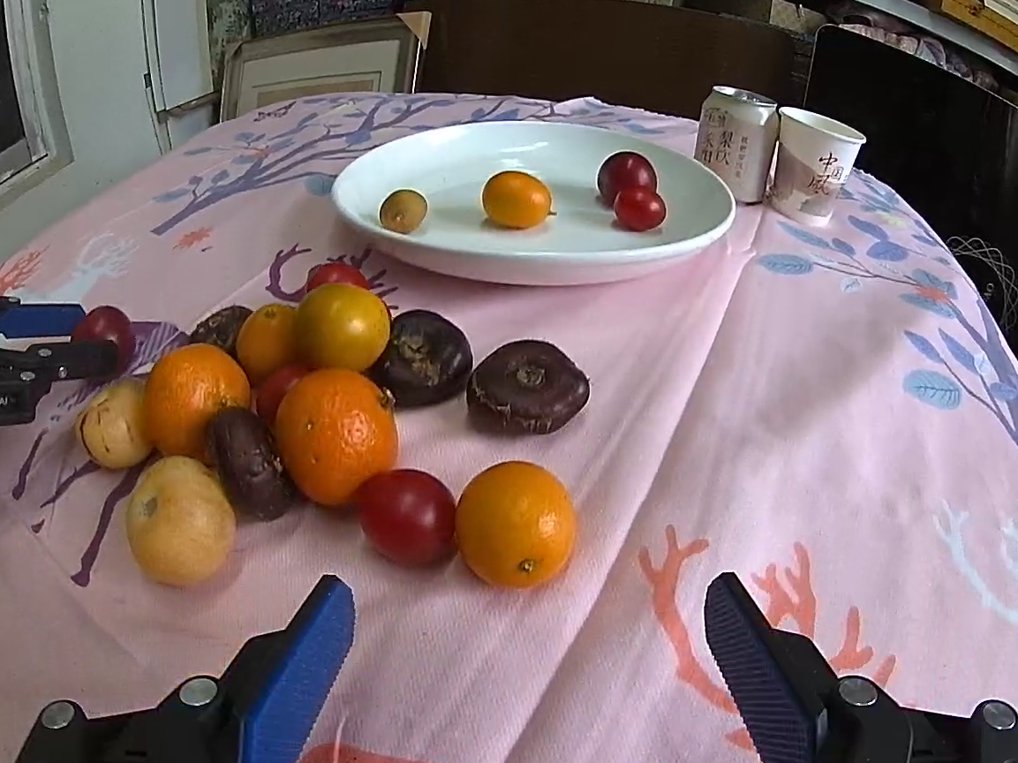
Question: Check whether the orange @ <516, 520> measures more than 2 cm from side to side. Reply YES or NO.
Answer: YES

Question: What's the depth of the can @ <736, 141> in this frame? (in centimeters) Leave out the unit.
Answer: 35.2

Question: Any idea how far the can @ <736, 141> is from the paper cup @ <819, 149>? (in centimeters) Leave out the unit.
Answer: 6.6

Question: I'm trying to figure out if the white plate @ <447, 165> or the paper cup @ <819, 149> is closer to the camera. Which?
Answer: paper cup

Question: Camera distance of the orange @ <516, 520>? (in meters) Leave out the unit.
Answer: 0.149

